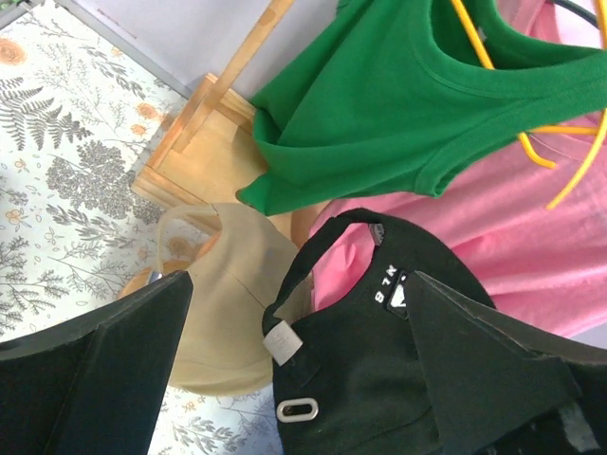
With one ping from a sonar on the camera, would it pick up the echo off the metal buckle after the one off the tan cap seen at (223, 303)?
No.
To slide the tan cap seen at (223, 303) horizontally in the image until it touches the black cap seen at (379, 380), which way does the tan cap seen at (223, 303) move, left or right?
Right.
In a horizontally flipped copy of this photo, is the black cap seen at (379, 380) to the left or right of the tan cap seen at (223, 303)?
Left.
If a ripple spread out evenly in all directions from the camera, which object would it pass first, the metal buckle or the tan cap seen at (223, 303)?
The metal buckle.
